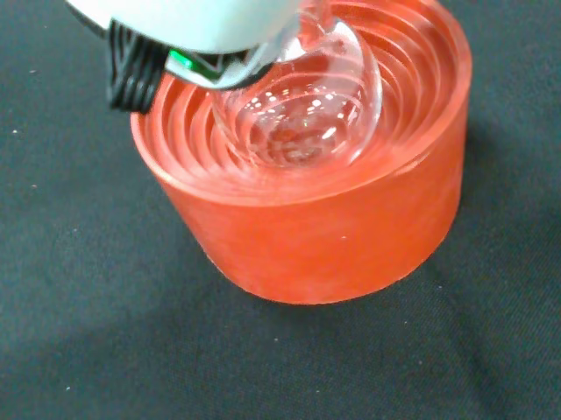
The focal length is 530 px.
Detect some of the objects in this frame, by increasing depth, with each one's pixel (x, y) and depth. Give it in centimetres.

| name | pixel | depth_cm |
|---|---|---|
| red plastic container | [319, 234] | 13.1 |
| clear glass flask | [319, 102] | 14.6 |

